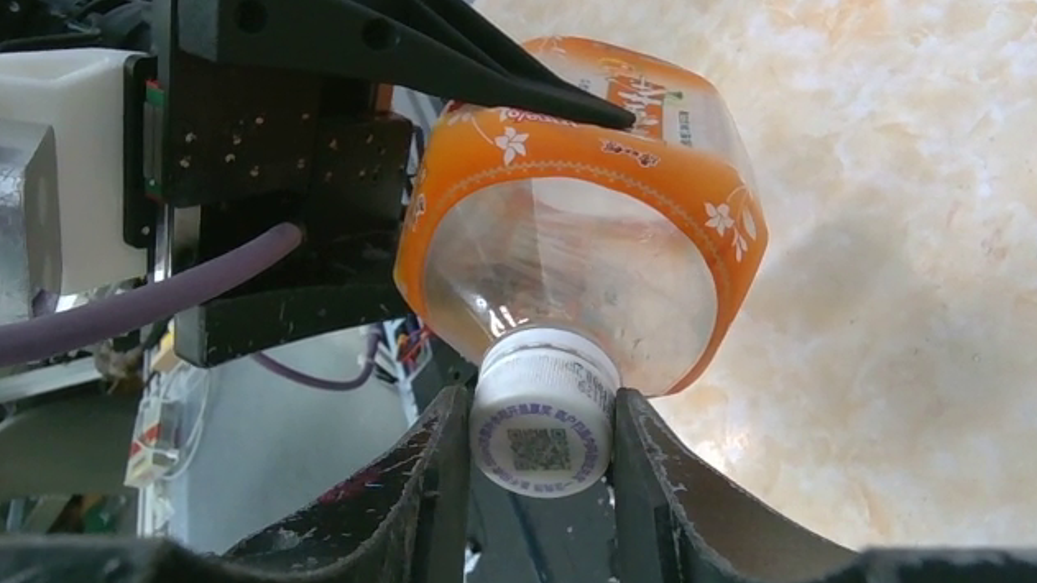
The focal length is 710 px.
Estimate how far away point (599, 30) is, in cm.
50.4
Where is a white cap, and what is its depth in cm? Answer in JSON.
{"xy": [548, 373], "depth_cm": 13.5}
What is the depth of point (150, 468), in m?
0.772
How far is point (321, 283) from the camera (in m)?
0.206
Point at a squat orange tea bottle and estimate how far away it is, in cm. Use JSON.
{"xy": [587, 234], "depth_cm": 17.2}
